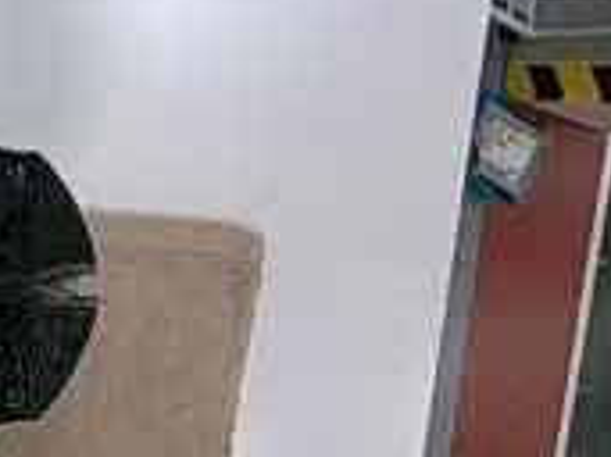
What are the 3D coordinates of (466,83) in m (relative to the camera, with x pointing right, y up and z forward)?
(0.112, 0.100, 0.539)

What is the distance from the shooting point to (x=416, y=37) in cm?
49.6

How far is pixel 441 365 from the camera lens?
2.217 m

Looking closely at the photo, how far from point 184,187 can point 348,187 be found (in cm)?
12.1

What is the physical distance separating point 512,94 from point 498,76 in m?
0.071

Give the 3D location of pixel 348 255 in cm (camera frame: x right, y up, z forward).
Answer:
(2.7, -1.7, 47.6)

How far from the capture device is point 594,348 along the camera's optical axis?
3136 millimetres

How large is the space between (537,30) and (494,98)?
0.705ft

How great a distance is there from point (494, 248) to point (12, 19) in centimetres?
215.5

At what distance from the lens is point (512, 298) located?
2.499 m

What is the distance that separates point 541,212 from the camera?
100.96 inches

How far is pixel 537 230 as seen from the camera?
2559 millimetres

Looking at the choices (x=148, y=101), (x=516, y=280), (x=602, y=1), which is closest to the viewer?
(x=148, y=101)

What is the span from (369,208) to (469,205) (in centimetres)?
175.1

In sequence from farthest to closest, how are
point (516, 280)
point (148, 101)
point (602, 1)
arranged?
point (516, 280)
point (602, 1)
point (148, 101)

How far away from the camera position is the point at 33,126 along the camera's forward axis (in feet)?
1.059

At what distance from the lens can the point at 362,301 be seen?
491mm

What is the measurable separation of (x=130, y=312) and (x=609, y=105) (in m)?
1.999

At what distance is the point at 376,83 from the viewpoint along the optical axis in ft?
1.555

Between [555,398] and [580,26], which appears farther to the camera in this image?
[555,398]

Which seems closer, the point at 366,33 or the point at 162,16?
the point at 162,16

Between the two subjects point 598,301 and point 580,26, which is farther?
point 598,301

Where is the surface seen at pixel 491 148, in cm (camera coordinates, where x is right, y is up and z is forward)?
(48.8, 20.8, 201.6)
